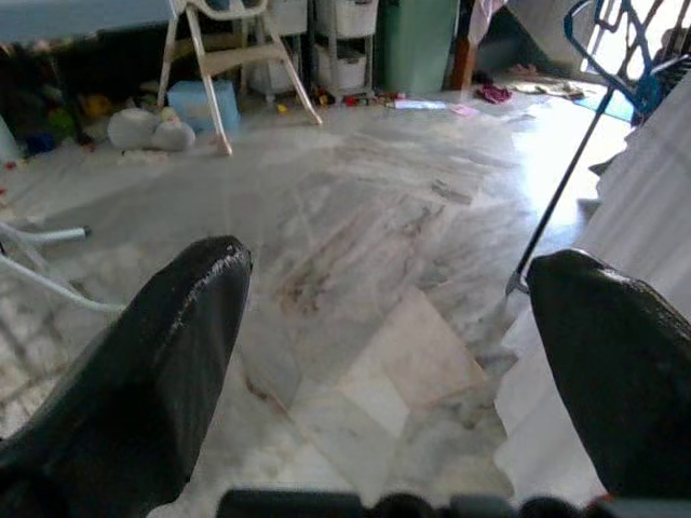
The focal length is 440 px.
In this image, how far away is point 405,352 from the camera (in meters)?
1.046

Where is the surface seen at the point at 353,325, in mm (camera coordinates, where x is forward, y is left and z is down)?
(1110, -18, 178)

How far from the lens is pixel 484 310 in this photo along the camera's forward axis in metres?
1.172

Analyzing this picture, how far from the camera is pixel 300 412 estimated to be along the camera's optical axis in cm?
92.2

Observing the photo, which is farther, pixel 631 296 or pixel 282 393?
pixel 282 393

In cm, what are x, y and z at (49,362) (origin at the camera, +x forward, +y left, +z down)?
(102.1, 69.7, 25.0)

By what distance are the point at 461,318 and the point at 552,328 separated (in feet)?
3.579

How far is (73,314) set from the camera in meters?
1.136

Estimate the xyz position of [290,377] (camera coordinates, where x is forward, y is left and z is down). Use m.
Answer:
(0.989, 0.125, 0.276)

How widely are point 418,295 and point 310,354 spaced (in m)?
0.351

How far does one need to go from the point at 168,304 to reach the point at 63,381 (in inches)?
0.67

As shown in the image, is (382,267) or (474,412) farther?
(382,267)

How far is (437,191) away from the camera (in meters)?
1.655

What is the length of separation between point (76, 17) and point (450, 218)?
1.189 metres

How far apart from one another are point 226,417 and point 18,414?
1.429 feet

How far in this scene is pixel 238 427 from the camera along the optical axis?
2.954 feet

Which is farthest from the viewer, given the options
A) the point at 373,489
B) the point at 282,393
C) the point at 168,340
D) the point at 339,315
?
the point at 339,315

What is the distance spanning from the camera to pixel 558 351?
9.0cm

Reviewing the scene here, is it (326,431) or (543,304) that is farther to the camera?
(326,431)

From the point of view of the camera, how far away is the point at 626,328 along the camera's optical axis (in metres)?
0.070

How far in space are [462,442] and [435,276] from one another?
1.656 feet

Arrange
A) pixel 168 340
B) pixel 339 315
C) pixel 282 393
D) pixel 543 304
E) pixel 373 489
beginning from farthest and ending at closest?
pixel 339 315, pixel 282 393, pixel 373 489, pixel 543 304, pixel 168 340

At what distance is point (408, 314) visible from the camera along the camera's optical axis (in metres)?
1.145
